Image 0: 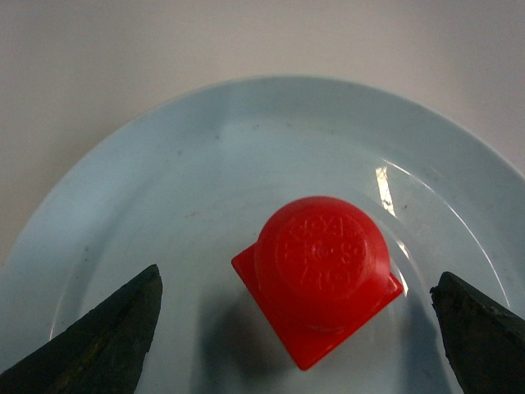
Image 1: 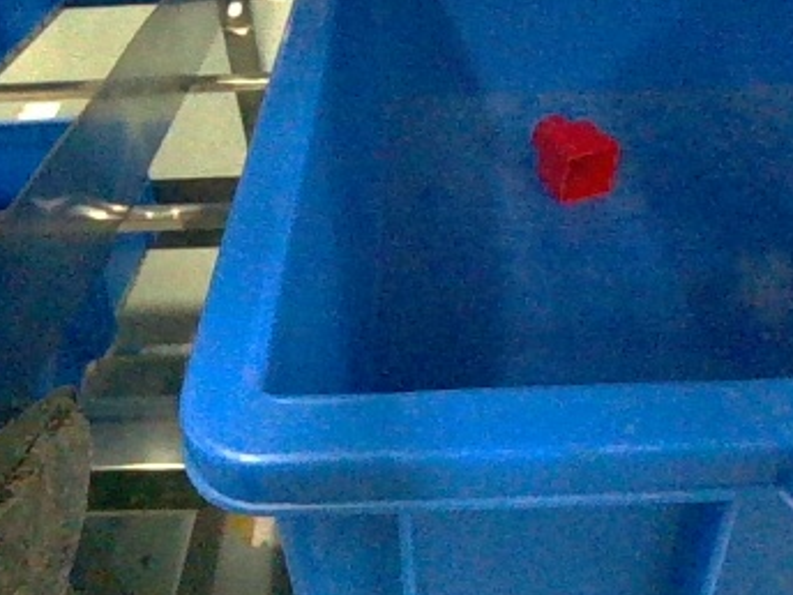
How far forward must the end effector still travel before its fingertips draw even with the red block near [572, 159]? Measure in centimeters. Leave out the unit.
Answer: 39.3
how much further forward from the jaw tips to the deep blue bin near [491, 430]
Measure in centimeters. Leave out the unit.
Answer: 4.8
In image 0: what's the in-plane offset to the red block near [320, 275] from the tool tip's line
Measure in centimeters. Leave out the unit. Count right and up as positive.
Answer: (+0.3, +2.0)
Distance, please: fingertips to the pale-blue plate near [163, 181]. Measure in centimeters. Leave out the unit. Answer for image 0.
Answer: 6.6
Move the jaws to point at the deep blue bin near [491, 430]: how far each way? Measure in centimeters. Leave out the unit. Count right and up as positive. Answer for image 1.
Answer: (+0.9, -4.6)
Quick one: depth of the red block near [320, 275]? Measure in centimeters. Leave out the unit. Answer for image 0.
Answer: 7.3
